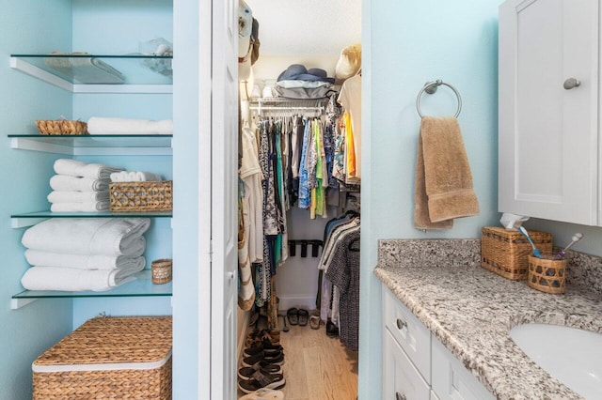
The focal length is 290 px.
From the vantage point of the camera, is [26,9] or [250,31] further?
[250,31]

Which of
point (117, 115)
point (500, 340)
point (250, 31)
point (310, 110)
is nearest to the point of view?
point (500, 340)

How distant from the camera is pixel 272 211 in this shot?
94.7 inches

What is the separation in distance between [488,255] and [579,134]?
532 millimetres

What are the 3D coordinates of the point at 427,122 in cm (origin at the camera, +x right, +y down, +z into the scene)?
(48, -30, 112)

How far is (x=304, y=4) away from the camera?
79.8 inches

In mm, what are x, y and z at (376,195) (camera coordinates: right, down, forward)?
(315, -18, 1224)

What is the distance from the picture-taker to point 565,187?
0.85m

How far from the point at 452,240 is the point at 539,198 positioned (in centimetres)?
35

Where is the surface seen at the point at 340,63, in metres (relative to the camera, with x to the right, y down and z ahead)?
(0.31, -1.06, 2.28)

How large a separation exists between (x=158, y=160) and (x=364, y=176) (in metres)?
0.86

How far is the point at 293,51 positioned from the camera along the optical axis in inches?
108

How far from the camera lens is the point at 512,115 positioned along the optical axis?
3.49 feet

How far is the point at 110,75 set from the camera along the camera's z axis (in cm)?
110

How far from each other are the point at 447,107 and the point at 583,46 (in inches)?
18.0

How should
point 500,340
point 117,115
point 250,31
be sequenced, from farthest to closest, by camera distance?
point 250,31 → point 117,115 → point 500,340

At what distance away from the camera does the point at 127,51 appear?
1.18 metres

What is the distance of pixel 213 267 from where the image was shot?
899mm

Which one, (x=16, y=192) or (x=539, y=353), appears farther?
(x=16, y=192)

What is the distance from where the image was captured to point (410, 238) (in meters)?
1.23

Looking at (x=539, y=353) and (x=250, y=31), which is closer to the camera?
(x=539, y=353)

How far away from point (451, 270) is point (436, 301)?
0.38m

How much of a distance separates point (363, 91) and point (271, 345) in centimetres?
193
